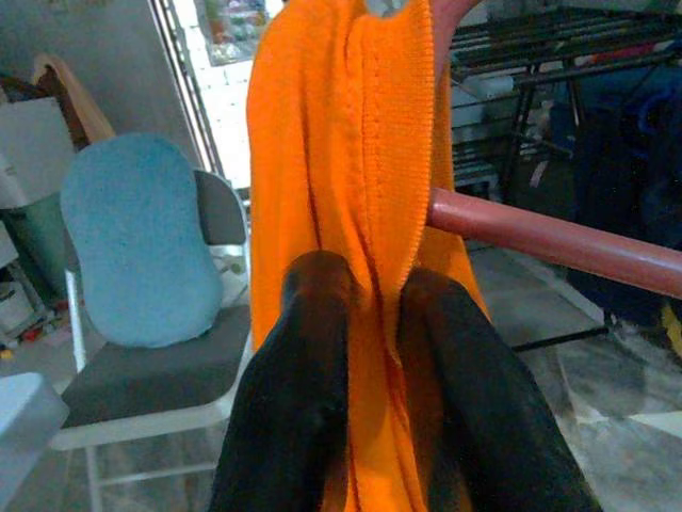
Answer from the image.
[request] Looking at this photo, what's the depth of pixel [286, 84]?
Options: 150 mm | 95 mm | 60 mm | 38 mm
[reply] 95 mm
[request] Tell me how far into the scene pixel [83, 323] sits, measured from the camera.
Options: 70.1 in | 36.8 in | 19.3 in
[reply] 36.8 in
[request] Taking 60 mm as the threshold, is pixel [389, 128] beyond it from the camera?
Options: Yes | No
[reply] Yes
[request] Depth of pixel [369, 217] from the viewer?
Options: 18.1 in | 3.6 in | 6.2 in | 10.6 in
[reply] 3.6 in
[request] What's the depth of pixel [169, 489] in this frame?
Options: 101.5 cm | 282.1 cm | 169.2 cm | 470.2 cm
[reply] 101.5 cm
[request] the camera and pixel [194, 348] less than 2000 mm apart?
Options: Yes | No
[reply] Yes
